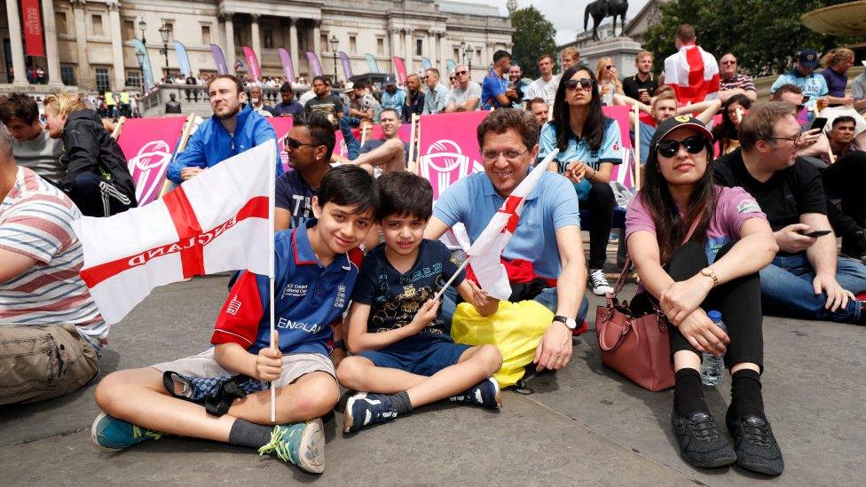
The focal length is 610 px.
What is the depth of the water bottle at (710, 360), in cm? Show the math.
Endpoints: (714, 310), (712, 387)
True size ≈ 34.3 cm
Size in pixels = sqrt((714 - 712)^2 + (387 - 310)^2) = 77 px
Distance from the camera = focal length * true size / size in pixels = 610 * 34.3 / 77 = 271.7 cm
